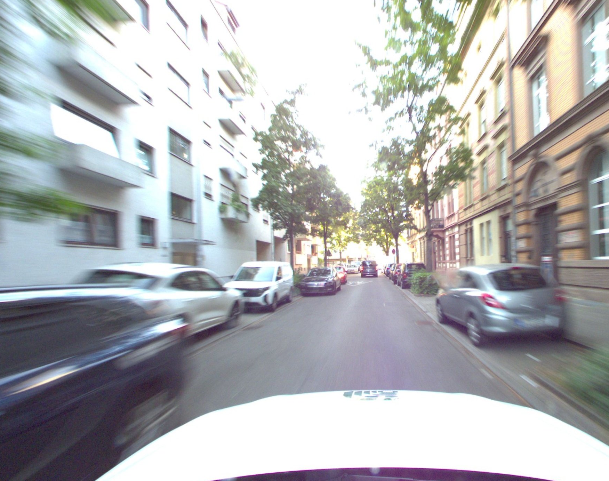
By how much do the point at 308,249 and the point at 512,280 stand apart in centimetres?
4138

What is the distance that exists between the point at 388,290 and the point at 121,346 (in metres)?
17.9

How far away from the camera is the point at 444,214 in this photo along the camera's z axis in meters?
27.6

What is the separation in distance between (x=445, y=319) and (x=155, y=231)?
458 inches

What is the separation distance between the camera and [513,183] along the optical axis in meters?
13.8

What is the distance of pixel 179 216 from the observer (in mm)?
16617

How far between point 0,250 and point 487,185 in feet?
62.4

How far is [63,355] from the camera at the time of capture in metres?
2.39

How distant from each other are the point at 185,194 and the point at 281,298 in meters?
7.14

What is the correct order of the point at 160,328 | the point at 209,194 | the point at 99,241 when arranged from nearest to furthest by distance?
the point at 160,328
the point at 99,241
the point at 209,194

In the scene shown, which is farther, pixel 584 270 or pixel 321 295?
pixel 321 295

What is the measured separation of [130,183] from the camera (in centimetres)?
1227

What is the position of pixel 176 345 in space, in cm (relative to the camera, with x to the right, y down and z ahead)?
(-118, 101, 346)

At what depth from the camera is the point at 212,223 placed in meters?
19.3

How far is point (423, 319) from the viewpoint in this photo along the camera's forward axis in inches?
356

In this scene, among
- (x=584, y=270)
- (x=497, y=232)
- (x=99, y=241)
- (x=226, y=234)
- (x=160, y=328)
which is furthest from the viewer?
(x=226, y=234)

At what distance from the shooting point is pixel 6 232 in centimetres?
916

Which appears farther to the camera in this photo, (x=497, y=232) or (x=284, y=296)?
(x=497, y=232)

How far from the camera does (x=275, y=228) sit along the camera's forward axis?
25.5m

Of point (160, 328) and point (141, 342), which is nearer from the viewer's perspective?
point (141, 342)

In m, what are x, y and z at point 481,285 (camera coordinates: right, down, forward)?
(3.21, 0.80, 5.56)

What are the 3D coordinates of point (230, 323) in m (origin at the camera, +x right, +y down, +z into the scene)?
(-1.83, 2.16, 9.20)

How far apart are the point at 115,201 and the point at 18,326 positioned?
37.6 feet
